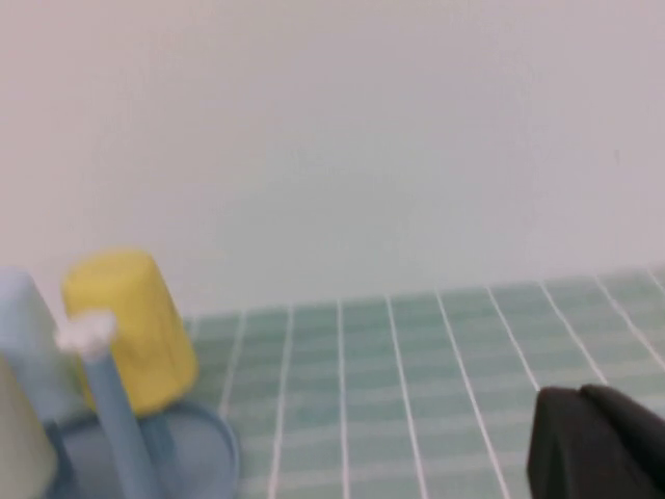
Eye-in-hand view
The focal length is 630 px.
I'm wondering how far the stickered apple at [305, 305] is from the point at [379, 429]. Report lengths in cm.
The camera can't see the stickered apple from here.
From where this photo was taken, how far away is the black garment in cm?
This photo doesn't show any black garment.
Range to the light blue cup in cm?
~37.5 centimetres
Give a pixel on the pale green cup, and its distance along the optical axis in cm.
[17, 442], 33.7 centimetres
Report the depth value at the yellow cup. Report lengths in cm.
~37.4 centimetres
